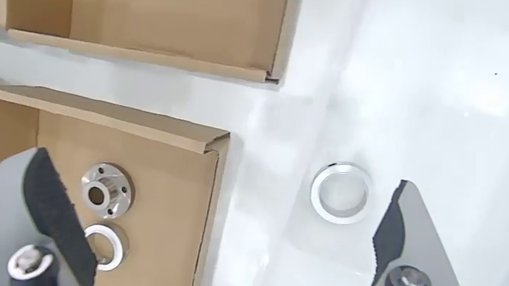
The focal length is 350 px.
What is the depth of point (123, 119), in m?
0.258
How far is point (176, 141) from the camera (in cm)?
24.1
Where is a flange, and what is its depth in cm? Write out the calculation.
Pixel: (107, 191)
Endpoints: (88, 170), (127, 210)
Size in pixels = √((127 − 88)² + (210 − 170)²) = 56 px
Actual size ≈ 5.5 cm
Depth = focal length × actual size / size in pixels = 350 × 5.5 / 56 = 34.4 cm
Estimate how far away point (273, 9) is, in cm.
26.6
